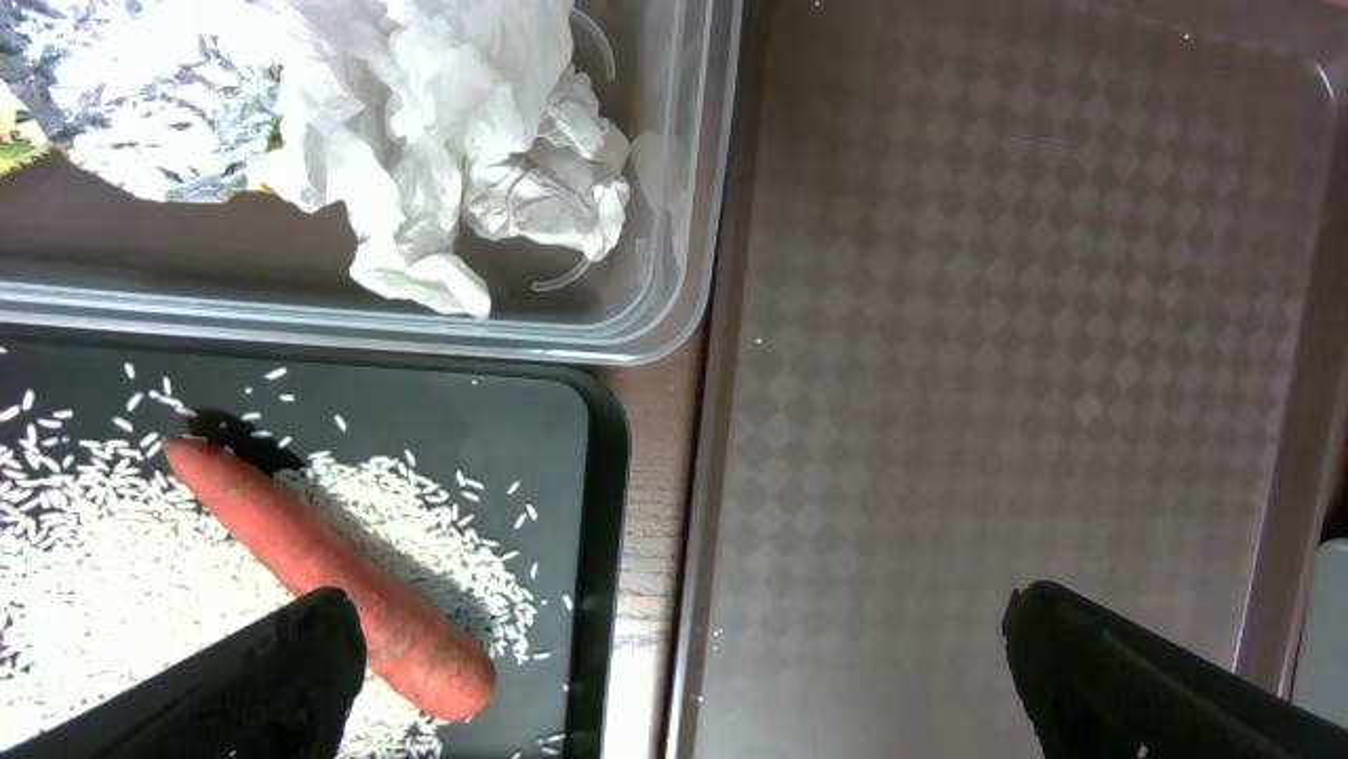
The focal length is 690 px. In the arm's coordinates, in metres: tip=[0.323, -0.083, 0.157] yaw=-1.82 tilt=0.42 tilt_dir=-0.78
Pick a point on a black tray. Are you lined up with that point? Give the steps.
Black tray: pixel (498, 420)
Where the gripper would land: (578, 428)
Error right in the image: about -0.029 m
Error up in the image: about 0.004 m
Image right, in the arm's axes = (cos(yaw), sin(yaw)) = (cos(-1.82), sin(-1.82)) = (-0.247, -0.969)
Image up, in the arm's axes = (-sin(yaw), cos(yaw)) = (0.969, -0.247)
Move = error right * image right + error up * image up = -0.029 * (-0.247, -0.969) + 0.004 * (0.969, -0.247) = (0.011, 0.027) m
New position = tip + move = (0.323, -0.083) + (0.011, 0.027) = (0.334, -0.056) m
Length of the move = sqrt(0.011^2 + 0.027^2) = 0.029 m
Lined up (within 0.02 m)? 0.029 >= 0.02, so no
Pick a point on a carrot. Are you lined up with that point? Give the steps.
Carrot: pixel (428, 656)
Where the gripper would land: (578, 428)
Error right in the image: about -0.051 m
Error up in the image: about -0.071 m
Image right, in the arm's axes = (cos(yaw), sin(yaw)) = (cos(-1.82), sin(-1.82)) = (-0.247, -0.969)
Image up, in the arm's axes = (-sin(yaw), cos(yaw)) = (0.969, -0.247)
Move = error right * image right + error up * image up = -0.051 * (-0.247, -0.969) + (-0.071) * (0.969, -0.247) = (-0.056, 0.067) m
New position = tip + move = (0.323, -0.083) + (-0.056, 0.067) = (0.267, -0.016) m
Length of the move = sqrt((-0.056)^2 + 0.067^2) = 0.087 m
Lined up (within 0.02 m)? 0.087 >= 0.02, so no
